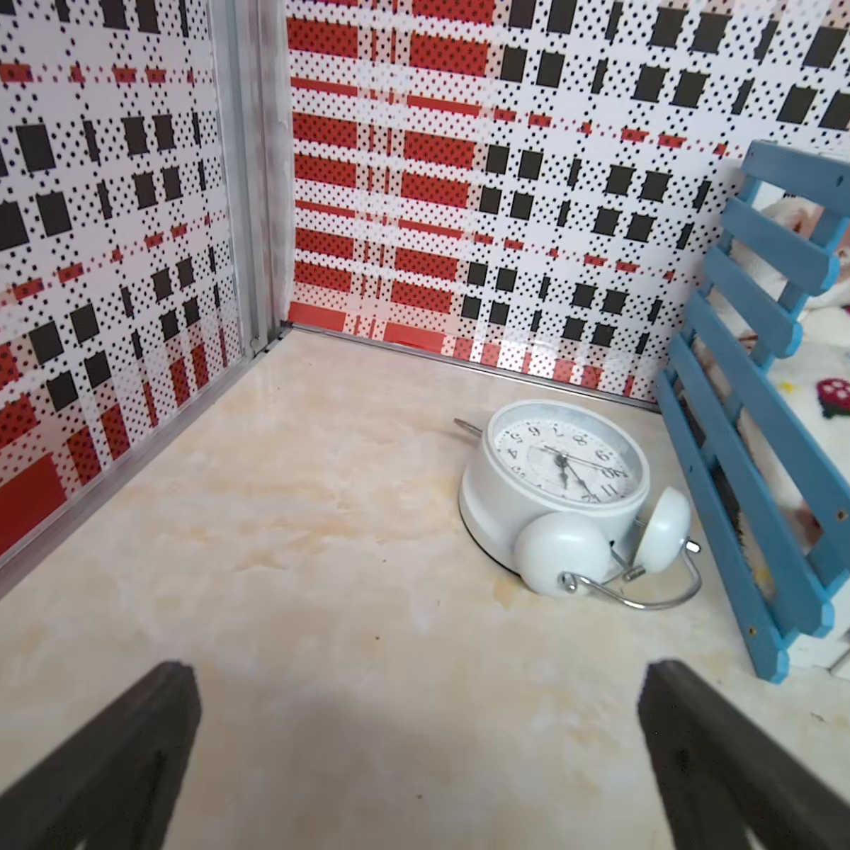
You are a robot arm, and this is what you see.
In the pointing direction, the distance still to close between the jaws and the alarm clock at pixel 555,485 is 0.173 m.
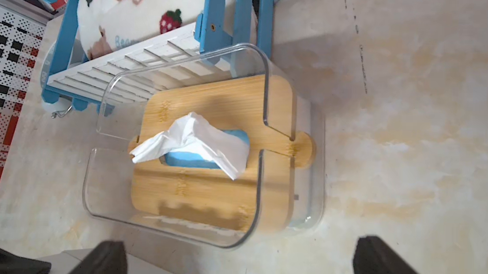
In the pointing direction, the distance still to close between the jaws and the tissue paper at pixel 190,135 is 0.119 m.
